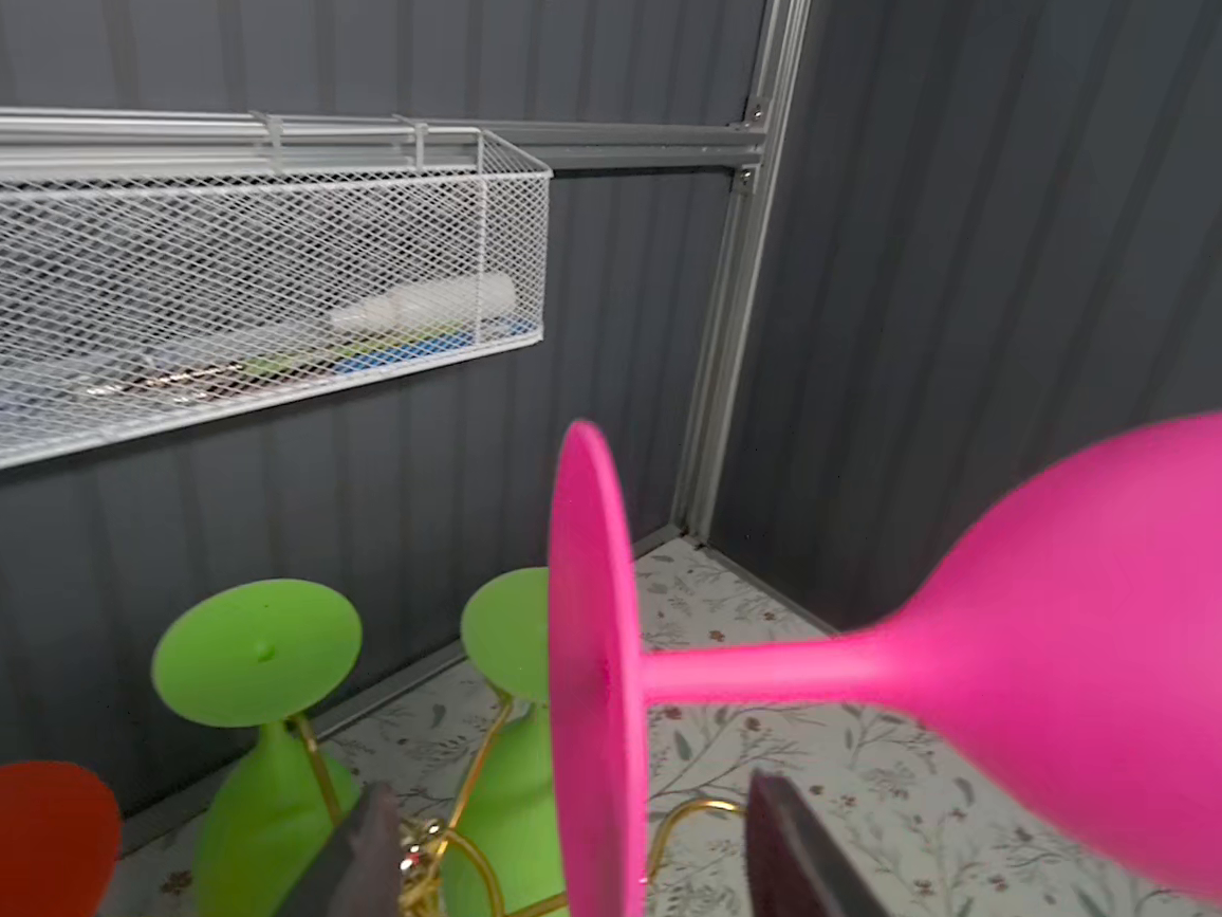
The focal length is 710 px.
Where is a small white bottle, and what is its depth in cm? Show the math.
Pixel: (461, 299)
Endpoints: (328, 317), (516, 294)
Apparent span = √((516 − 328)² + (317 − 294)²) = 189 px
True span ≈ 11.9 cm
Depth = focal length × true span / apparent span = 710 × 11.9 / 189 = 44.7 cm
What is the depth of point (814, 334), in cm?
78.7
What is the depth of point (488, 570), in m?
0.749
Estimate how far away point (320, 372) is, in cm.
39.3
